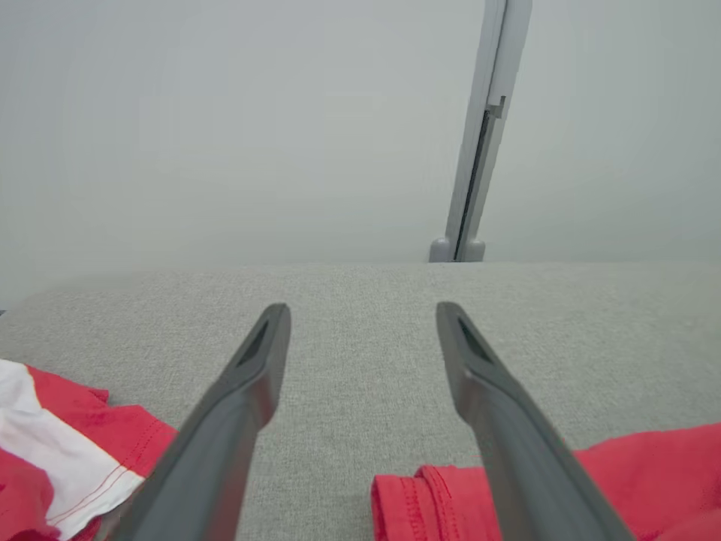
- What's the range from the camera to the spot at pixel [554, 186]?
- 69.6 cm.
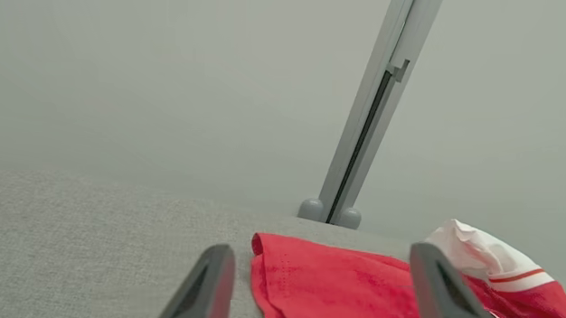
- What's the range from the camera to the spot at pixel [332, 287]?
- 29.9 cm.
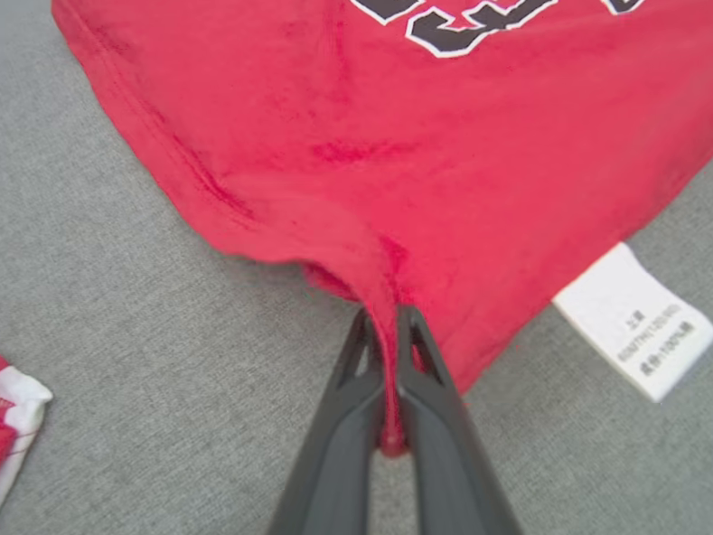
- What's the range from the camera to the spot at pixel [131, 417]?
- 16.0 cm.
